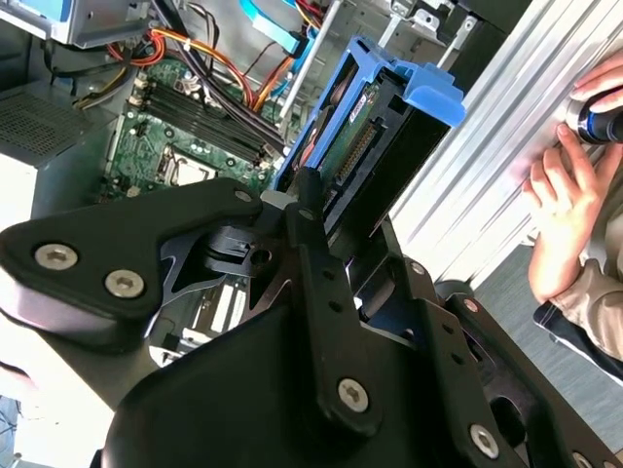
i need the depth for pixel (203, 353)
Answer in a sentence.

By my estimate, pixel (203, 353) is 6.7 cm from the camera.

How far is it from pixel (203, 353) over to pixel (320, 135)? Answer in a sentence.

The estimated distance from pixel (320, 135) to pixel (203, 353) is 12.2 cm.

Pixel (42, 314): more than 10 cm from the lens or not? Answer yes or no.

No.

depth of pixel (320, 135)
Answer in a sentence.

Measured from the camera, pixel (320, 135) is 16.9 cm away.

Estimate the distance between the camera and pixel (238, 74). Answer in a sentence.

The camera is separated from pixel (238, 74) by 33.5 cm.

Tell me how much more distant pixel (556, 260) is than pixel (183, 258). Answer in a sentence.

Measured from the camera, pixel (556, 260) sits behind pixel (183, 258) by 44.2 cm.

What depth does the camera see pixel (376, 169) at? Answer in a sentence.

Pixel (376, 169) has a depth from the camera of 12.5 cm.

